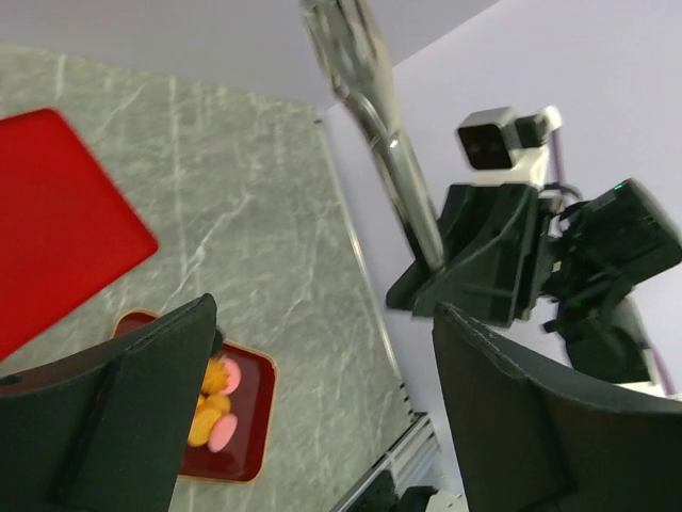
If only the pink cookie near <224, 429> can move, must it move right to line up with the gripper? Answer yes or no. yes
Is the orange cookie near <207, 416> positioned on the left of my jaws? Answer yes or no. yes
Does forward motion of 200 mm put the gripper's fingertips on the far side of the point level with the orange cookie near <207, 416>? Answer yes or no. yes
